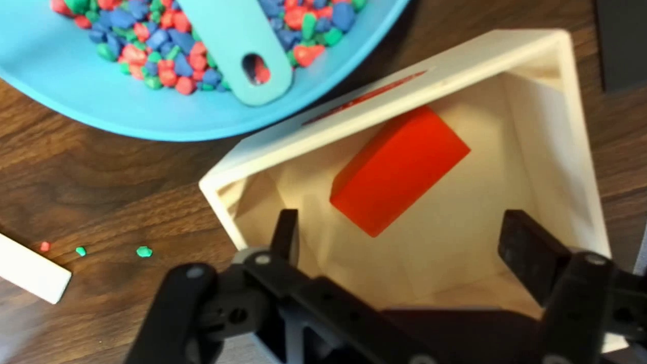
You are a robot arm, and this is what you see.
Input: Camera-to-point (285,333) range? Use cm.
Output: Roughly 10.0 centimetres.
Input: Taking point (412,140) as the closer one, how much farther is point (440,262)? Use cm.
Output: Roughly 5.9 centimetres farther from the camera.
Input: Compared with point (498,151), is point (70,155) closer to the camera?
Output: No.
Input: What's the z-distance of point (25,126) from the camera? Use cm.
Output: I'd say 20.8 centimetres.
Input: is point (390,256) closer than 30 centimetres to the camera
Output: Yes.
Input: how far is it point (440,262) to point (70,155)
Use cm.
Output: Just about 21.6 centimetres.
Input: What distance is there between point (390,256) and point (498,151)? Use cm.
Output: Roughly 8.0 centimetres.
